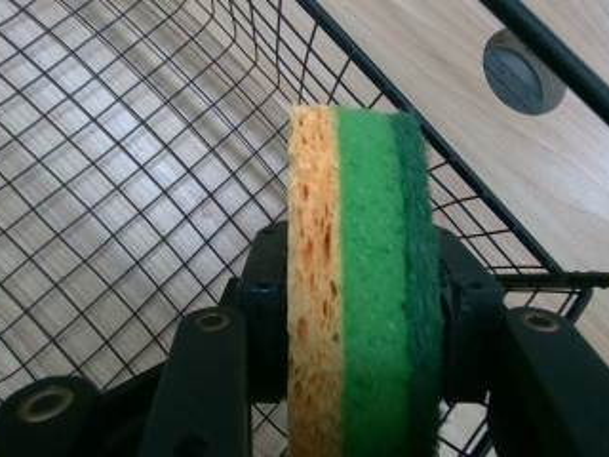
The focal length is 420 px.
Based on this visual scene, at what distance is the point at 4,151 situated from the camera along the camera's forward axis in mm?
161

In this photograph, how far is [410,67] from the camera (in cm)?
19.7

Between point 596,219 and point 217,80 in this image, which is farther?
point 596,219

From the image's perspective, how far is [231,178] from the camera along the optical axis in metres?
0.173

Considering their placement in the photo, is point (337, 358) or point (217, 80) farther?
point (217, 80)

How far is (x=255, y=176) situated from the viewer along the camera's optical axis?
175 mm

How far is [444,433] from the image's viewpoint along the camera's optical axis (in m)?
0.169

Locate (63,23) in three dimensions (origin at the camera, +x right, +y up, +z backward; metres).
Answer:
(-0.099, 0.085, -0.173)

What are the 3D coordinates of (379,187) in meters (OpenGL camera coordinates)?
(0.013, 0.007, -0.070)

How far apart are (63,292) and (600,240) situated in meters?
0.241

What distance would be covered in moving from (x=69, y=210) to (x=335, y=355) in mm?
138

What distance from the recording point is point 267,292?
0.076 metres

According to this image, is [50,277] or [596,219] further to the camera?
[596,219]

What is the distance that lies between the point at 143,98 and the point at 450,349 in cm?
15.6

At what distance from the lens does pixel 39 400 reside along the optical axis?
5.7 centimetres

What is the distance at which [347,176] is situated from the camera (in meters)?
0.070

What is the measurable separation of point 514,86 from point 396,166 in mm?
182

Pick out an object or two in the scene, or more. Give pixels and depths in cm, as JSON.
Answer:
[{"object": "basket", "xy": [88, 191], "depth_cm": 16.3}, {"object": "sponge", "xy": [366, 277], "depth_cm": 6.6}]
